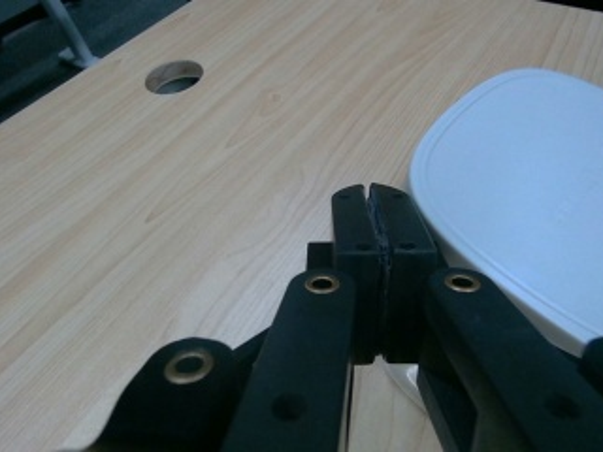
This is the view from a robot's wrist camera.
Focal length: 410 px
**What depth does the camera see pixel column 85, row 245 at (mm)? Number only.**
260

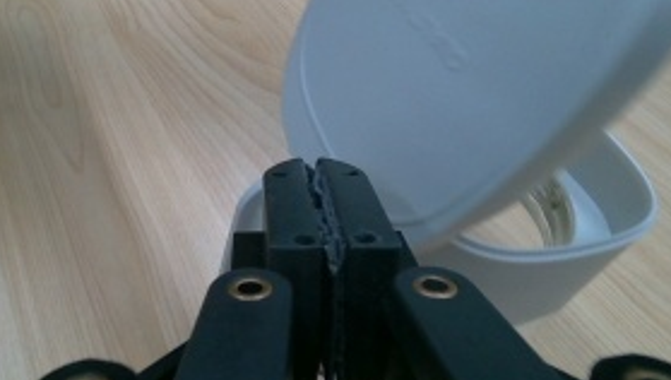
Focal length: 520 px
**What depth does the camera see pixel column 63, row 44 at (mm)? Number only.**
294

